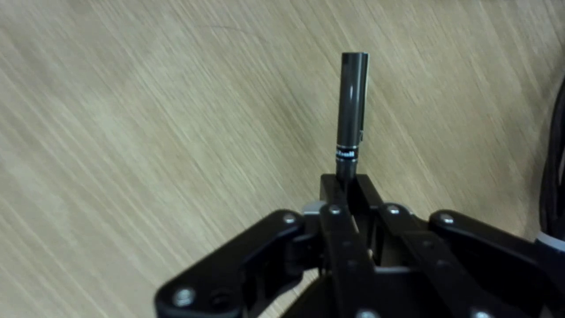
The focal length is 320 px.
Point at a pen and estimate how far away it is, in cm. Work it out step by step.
Pixel: (352, 101)
Opposite edges: (347, 187), (355, 52)
Apparent size = sqrt((355 - 347)^2 + (187 - 52)^2) = 135 px
Real size ≈ 6.3 cm
Depth = focal length * real size / apparent size = 320 * 6.3 / 135 = 14.9 cm
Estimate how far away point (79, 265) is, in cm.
19.7
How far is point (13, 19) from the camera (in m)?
0.159
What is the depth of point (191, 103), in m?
0.169
